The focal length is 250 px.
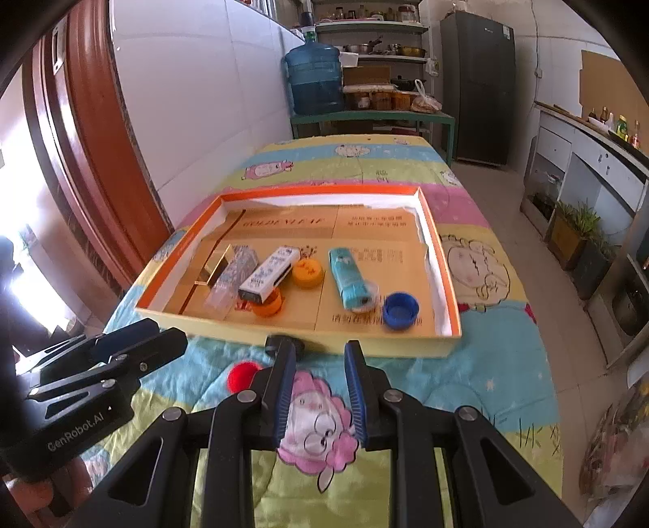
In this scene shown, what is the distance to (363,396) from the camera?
7.8cm

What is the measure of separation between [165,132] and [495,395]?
56.5 cm

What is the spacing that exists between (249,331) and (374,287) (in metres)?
0.108

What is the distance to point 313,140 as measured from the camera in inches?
25.09

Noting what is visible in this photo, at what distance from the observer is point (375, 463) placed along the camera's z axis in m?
0.129

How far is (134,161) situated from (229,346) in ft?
1.052

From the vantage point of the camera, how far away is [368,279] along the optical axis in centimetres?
23.5

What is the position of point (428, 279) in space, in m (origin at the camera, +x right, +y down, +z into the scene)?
(0.104, -0.004, 0.228)

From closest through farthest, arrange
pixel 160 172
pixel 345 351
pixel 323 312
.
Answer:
pixel 345 351 → pixel 323 312 → pixel 160 172

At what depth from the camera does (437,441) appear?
0.062 m

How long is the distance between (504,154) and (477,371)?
247.8 centimetres

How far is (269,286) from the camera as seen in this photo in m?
0.213

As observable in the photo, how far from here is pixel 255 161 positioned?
0.565 m

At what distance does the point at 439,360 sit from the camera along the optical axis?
0.173 metres

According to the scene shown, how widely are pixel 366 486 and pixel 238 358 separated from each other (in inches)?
5.58

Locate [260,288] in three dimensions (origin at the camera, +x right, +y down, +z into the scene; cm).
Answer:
(-5.2, 0.4, 20.7)

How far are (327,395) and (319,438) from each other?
0.032 metres

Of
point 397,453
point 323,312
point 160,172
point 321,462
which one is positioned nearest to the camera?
point 397,453

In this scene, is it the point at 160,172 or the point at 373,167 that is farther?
the point at 373,167

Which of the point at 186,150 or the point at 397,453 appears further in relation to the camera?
the point at 186,150

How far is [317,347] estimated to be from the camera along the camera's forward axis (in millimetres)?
182

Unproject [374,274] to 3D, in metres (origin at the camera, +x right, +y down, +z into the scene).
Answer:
(0.050, -0.009, 0.238)

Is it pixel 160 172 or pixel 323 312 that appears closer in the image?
pixel 323 312
